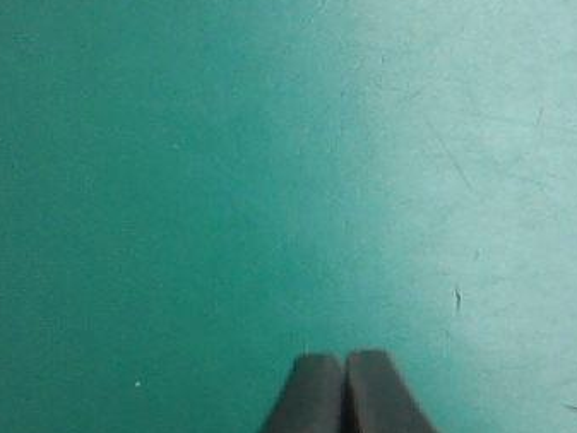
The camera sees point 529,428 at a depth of 11 in.
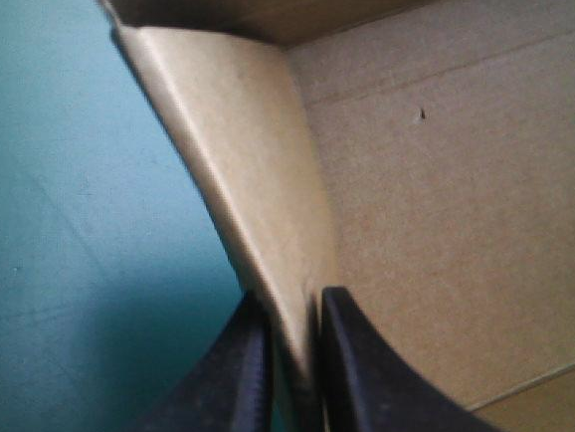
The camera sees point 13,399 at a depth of 10 in.
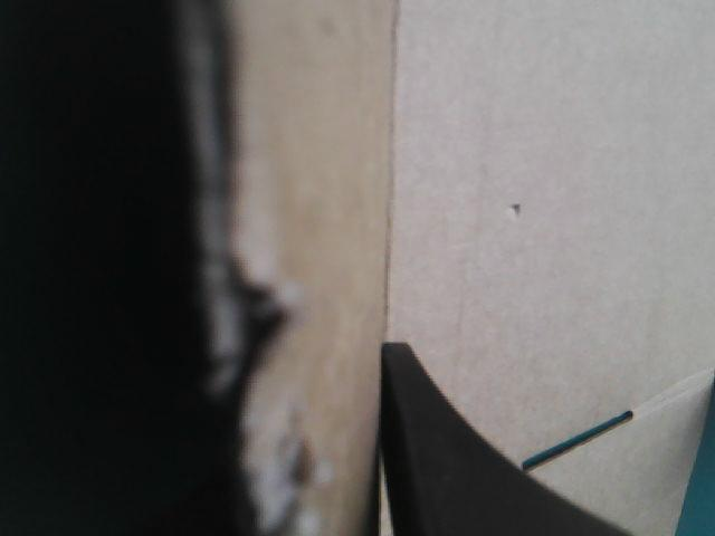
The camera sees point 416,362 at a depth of 4 in.
